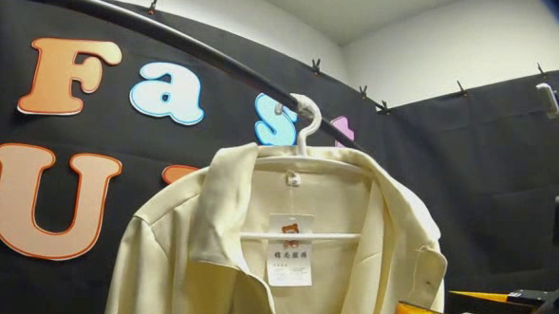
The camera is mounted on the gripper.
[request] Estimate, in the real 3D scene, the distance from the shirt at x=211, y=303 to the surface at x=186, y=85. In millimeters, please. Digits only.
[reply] 773
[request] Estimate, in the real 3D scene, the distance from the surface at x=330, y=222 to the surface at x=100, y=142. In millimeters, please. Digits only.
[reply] 616
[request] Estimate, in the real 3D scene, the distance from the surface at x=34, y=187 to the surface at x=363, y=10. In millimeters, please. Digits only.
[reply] 2798
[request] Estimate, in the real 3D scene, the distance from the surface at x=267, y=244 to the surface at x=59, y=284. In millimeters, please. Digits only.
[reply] 570
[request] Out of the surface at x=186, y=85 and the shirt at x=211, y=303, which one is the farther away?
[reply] surface at x=186, y=85
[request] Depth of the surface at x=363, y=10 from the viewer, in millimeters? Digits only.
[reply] 2377
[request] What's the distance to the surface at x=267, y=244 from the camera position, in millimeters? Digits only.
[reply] 314
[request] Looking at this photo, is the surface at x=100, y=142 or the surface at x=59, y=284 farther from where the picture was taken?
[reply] surface at x=100, y=142
